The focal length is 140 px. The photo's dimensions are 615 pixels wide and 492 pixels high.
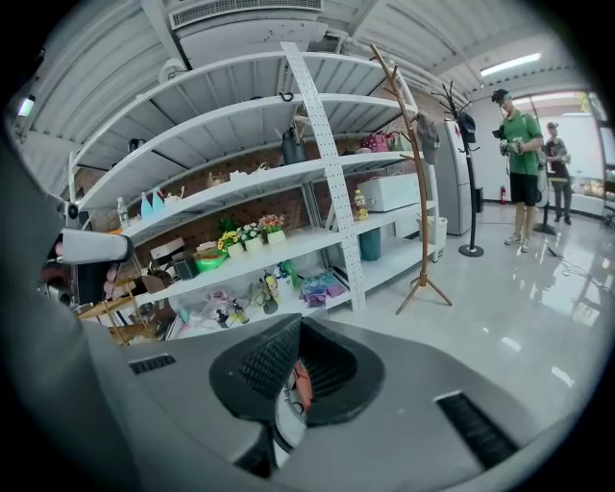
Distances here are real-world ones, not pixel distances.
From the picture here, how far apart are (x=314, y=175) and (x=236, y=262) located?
823mm

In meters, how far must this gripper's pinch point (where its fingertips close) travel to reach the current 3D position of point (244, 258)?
0.816

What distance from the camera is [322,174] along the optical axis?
1.081 m

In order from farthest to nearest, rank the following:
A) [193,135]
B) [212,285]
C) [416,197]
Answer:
[212,285], [416,197], [193,135]

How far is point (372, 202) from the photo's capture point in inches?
41.74

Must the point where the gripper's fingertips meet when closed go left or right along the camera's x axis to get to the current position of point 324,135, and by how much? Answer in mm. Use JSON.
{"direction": "right", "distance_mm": 110}

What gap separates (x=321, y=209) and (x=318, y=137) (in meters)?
0.794

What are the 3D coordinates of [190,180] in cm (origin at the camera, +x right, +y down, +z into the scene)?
(-107.6, -61.7, 108.1)

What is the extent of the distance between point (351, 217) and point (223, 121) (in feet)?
3.028

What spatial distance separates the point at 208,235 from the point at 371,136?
167.0 cm

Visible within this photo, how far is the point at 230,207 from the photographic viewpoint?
4.049ft

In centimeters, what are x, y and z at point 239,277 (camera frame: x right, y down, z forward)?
(-66.6, 31.7, 137.7)

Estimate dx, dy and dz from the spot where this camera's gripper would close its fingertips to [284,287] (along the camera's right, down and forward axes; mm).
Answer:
(-141, 246, 900)

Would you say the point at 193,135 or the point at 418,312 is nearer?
the point at 193,135

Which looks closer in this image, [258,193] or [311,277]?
[311,277]

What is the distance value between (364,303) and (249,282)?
1.093m

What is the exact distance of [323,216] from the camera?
1.456 meters

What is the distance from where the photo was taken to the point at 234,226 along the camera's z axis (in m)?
1.071

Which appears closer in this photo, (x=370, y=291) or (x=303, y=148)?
(x=303, y=148)

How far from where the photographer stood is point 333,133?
122.0cm

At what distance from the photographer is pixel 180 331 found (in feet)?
2.838

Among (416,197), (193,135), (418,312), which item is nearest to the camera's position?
(193,135)

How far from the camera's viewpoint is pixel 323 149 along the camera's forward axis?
2.302ft

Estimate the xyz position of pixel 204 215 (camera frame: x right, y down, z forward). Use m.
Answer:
(-0.901, -0.269, 1.124)

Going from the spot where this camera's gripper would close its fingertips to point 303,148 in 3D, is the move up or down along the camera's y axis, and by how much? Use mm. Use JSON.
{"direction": "up", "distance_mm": 592}

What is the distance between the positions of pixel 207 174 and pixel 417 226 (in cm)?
266.6

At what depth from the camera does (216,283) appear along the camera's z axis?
1332 mm
